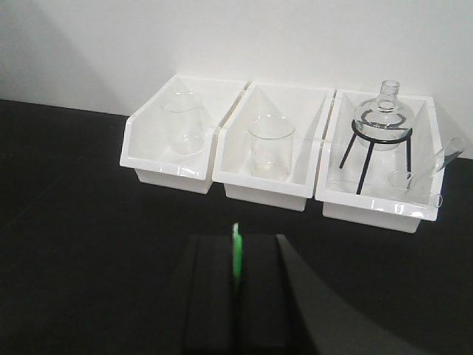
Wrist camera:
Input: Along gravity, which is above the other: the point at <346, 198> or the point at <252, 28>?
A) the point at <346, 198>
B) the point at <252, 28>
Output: B)
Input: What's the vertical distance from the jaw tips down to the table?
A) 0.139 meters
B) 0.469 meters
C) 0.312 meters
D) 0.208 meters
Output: C)
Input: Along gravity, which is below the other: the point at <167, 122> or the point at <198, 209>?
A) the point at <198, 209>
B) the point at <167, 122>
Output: A)
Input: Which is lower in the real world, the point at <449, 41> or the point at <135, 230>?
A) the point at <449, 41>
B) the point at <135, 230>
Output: B)
